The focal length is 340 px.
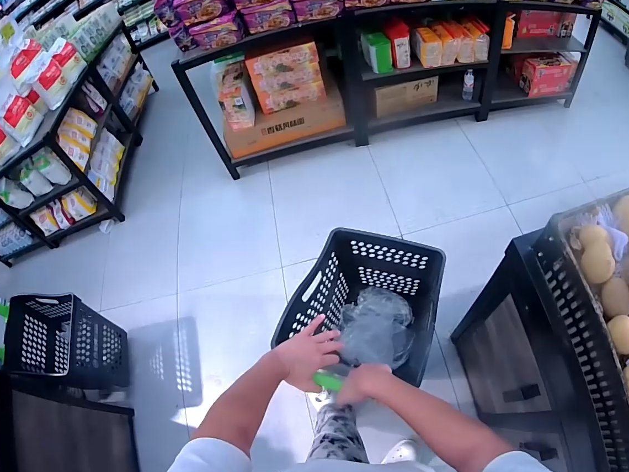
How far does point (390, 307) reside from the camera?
1.306 m

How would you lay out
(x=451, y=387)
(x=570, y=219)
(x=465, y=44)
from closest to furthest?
(x=570, y=219) → (x=451, y=387) → (x=465, y=44)

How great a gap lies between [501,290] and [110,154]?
238.8 centimetres

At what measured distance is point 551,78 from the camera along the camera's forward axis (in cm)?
154.4

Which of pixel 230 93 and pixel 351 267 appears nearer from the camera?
pixel 351 267

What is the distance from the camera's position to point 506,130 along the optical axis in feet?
5.703

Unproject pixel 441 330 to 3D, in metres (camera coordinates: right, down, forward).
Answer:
(0.520, 0.396, 1.307)

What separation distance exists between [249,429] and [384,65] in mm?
1597

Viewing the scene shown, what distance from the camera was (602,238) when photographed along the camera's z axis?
0.416m

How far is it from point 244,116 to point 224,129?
178 millimetres

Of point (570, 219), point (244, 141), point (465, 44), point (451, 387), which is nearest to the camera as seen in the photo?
point (570, 219)

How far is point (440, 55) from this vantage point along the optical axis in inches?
56.46

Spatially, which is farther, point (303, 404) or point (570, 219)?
point (303, 404)

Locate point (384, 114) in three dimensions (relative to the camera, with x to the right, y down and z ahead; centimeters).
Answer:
(37.7, -67.2, 176.6)

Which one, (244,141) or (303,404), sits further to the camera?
(244,141)

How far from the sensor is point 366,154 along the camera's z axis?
1900 millimetres

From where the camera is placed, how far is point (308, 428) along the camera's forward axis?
1.206 meters

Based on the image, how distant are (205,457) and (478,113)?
213.9 centimetres

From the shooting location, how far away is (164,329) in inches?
63.50

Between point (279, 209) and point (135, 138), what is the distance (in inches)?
61.69

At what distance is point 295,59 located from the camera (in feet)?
4.889

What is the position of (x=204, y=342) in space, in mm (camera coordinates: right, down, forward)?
(-538, 511, 1527)

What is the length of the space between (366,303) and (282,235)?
618 millimetres
